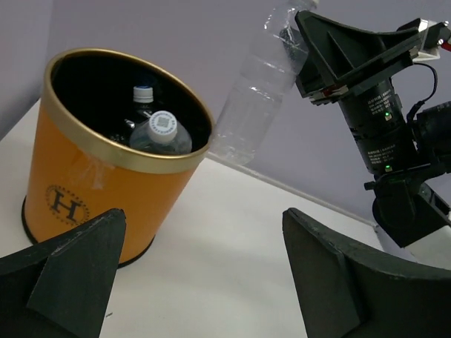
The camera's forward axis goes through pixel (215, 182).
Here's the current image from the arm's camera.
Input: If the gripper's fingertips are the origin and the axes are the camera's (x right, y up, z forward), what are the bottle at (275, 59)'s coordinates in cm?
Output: (6.7, 14.1, 14.5)
